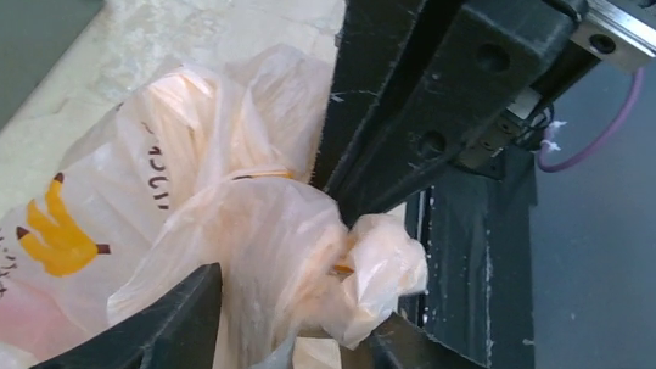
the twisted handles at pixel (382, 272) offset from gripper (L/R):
right 2.6 cm
